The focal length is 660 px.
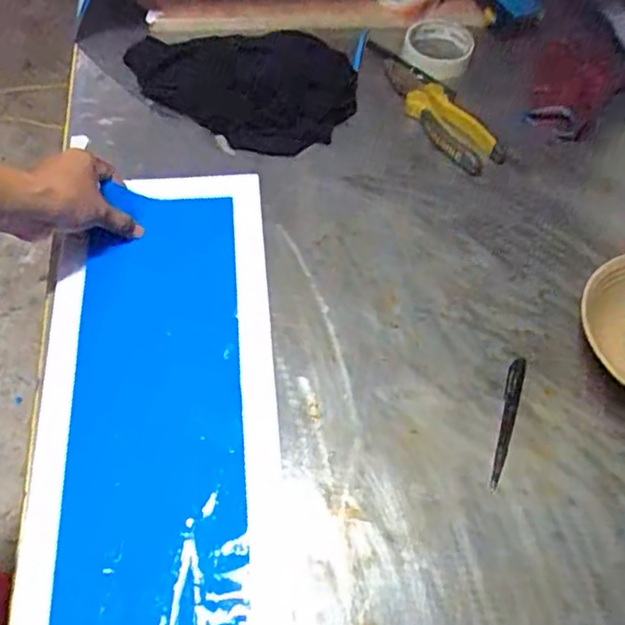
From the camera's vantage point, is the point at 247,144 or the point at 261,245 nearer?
the point at 261,245

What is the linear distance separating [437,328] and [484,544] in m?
0.20

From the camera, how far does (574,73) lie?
31.07 inches

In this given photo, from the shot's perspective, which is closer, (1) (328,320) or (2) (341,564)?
(2) (341,564)

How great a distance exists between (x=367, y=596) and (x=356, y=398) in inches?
6.47

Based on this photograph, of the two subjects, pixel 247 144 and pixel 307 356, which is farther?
pixel 247 144

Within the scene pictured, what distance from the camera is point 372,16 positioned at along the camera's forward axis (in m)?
0.87

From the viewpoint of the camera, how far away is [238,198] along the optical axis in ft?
2.28

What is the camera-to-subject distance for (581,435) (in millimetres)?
579

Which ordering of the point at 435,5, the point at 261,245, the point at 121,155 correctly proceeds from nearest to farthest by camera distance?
the point at 261,245
the point at 121,155
the point at 435,5

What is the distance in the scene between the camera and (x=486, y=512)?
54.1cm

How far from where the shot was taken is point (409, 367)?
1.988 feet

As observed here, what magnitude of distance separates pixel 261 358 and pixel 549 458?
10.48 inches

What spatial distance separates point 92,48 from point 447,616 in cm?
75.6

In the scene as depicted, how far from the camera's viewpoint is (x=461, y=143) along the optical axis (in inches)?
29.52

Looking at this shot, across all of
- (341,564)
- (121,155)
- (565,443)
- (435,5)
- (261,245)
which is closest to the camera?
(341,564)

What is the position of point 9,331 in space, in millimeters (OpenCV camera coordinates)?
(-682, 43, 1482)

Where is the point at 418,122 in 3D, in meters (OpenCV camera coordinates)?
(0.122, -0.219, 0.758)

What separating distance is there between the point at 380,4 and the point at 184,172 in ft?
1.20

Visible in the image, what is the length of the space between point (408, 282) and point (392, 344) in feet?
0.23

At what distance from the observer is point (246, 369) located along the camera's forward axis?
0.60 m

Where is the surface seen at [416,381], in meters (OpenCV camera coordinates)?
(0.094, 0.063, 0.599)

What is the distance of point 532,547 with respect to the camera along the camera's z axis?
530 mm
